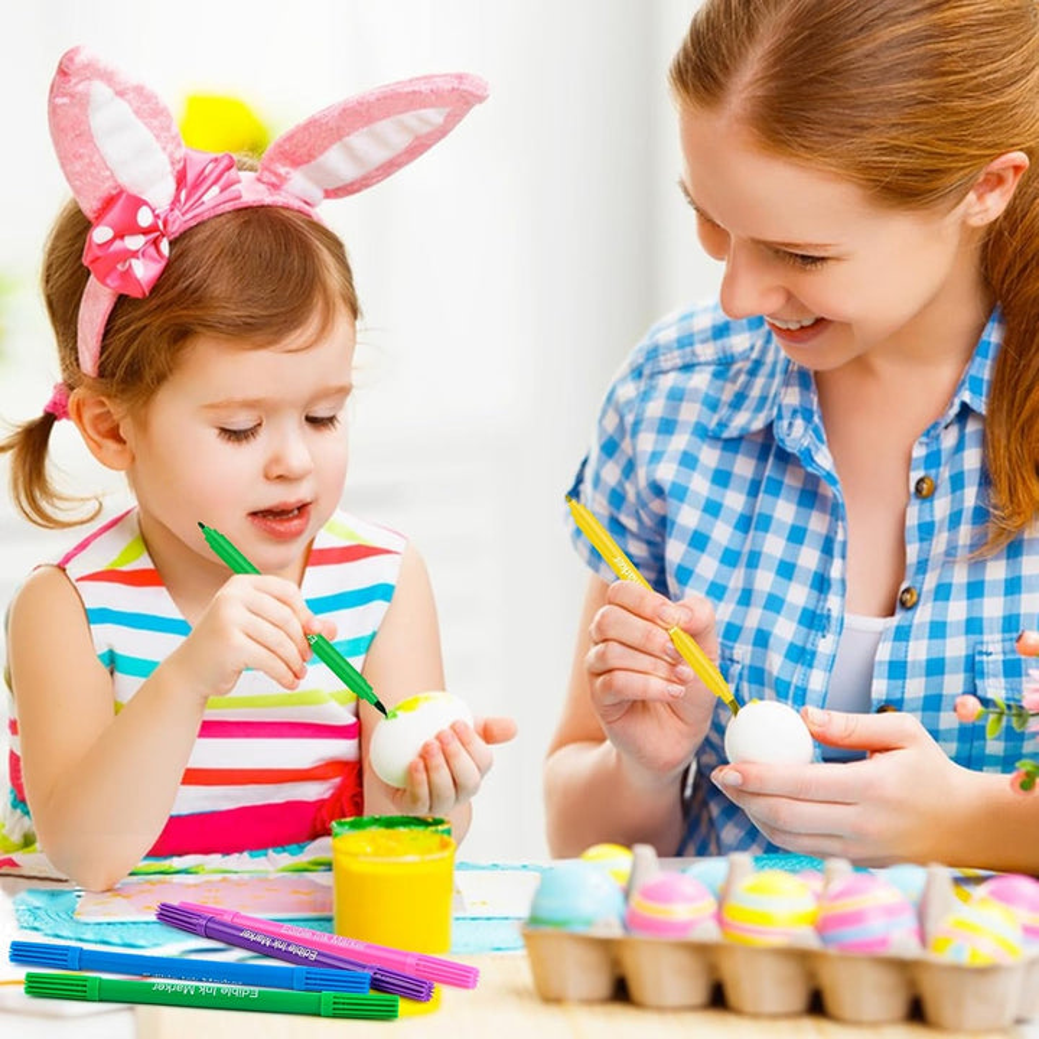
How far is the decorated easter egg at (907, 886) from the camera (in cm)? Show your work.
Edge pixels: (878, 874), (927, 874)
Actual span across the line of sight ≈ 2.1 cm
Span in pixels = 927 - 878 = 49 px
Focal length ≈ 3310 px
Distance from the camera = focal length · actual span / span in pixels = 3310 · 2.1 / 49 = 141.9 cm
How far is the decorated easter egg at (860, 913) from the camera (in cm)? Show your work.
Edge pixels: (815, 922), (917, 922)
Actual span across the line of sight ≈ 4.4 cm
Span in pixels = 917 - 815 = 102 px
Distance from the camera = focal length · actual span / span in pixels = 3310 · 4.4 / 102 = 142.8 cm
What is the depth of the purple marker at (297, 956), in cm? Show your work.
Edge pixels: (157, 910), (432, 996)
Actual span across the line of sight ≈ 13.2 cm
Span in pixels = √((432 - 157)² + (996 - 910)²) = 288 px
Distance from the camera = focal length · actual span / span in pixels = 3310 · 13.2 / 288 = 151.7 cm
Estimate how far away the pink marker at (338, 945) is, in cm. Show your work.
Edge pixels: (163, 906), (478, 979)
Actual span across the line of sight ≈ 14.7 cm
Span in pixels = √((478 - 163)² + (979 - 906)²) = 323 px
Distance from the camera = focal length · actual span / span in pixels = 3310 · 14.7 / 323 = 150.6 cm
